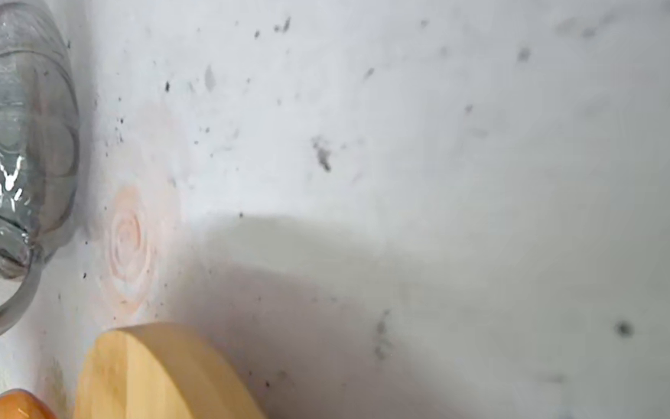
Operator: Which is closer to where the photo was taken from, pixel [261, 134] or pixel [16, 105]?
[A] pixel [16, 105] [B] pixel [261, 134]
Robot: B
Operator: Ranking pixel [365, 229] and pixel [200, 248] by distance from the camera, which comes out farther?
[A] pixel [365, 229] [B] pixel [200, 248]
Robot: B
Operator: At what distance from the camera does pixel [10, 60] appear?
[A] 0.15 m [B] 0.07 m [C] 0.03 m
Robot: A
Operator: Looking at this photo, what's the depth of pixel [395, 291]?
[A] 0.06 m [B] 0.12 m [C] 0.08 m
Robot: C
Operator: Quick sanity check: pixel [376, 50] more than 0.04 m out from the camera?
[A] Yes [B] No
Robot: A
